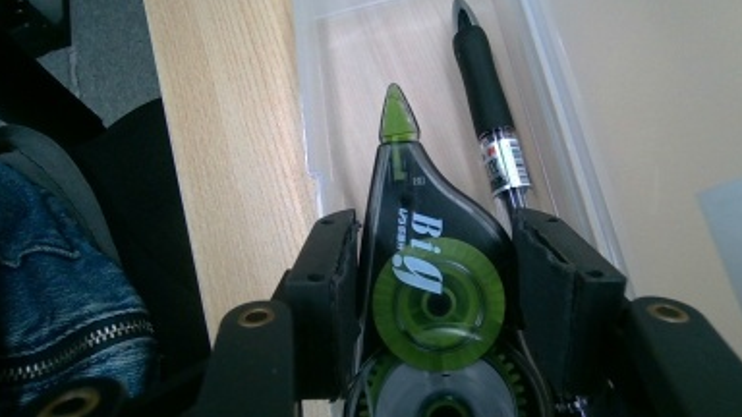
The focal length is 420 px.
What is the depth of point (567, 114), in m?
0.135
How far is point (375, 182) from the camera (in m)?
0.096
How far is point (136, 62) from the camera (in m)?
1.022
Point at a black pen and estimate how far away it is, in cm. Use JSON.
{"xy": [503, 159], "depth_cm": 12.5}
